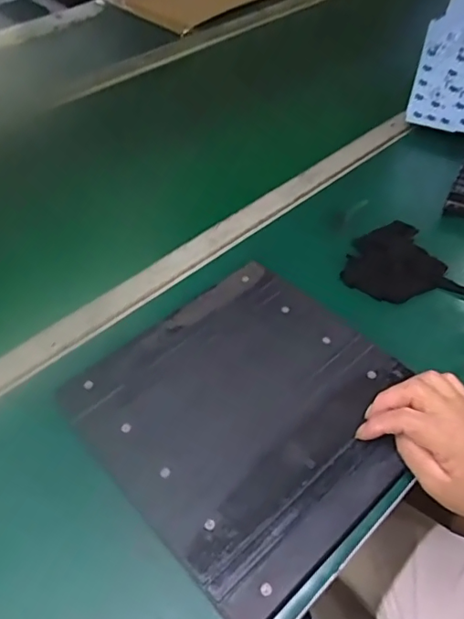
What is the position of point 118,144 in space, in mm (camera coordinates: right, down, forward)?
(-274, -396, 1276)

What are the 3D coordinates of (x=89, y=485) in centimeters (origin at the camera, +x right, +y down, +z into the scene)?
(-11.0, 13.7, 41.8)

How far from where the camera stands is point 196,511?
39.9cm

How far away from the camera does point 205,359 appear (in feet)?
1.564

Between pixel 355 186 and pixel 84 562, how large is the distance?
1.734 feet

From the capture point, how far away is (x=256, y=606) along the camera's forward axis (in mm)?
359

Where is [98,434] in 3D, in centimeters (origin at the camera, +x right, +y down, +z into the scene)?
(-11.0, 10.3, 44.2)

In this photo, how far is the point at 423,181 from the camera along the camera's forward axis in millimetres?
701

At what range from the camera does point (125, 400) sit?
45.9 centimetres

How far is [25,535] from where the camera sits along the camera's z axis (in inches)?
15.66

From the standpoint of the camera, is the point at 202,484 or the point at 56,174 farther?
the point at 56,174

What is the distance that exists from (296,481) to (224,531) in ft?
0.220

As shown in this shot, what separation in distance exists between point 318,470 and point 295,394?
67 millimetres

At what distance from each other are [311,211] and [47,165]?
92.6 cm

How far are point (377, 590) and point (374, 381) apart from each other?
0.301 m

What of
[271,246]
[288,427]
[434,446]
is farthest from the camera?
[271,246]

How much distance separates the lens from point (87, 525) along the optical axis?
0.402 meters

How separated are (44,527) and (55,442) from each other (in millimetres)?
63

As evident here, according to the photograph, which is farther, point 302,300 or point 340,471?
point 302,300

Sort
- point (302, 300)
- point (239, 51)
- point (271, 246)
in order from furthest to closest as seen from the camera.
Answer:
point (239, 51) → point (271, 246) → point (302, 300)

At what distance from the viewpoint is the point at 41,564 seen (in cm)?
38.7

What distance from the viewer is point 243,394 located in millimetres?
460

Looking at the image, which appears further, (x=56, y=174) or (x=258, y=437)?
(x=56, y=174)
